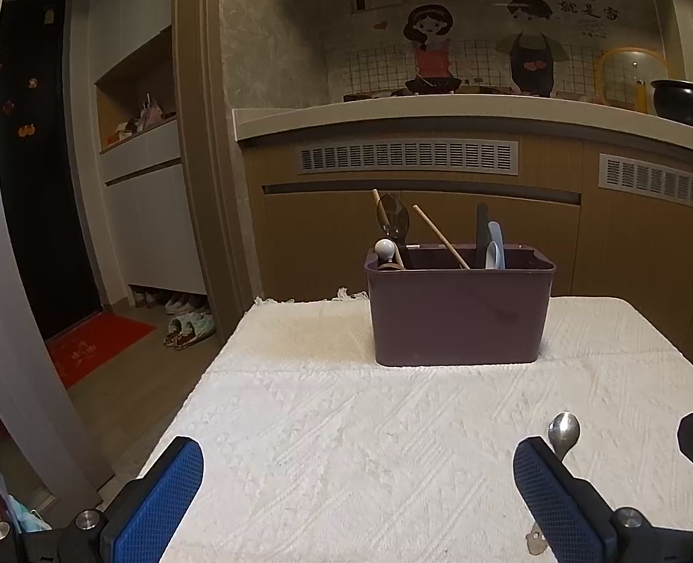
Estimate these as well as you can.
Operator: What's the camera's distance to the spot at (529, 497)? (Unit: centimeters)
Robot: 8.4 cm
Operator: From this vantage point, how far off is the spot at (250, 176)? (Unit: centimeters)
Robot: 111.2 cm
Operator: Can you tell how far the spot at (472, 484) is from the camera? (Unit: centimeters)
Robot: 22.2 cm
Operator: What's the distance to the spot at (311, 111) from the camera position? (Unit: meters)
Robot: 0.915 m
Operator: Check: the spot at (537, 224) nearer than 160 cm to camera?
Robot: Yes
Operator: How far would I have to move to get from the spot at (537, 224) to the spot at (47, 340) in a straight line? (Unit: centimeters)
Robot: 244.8 cm
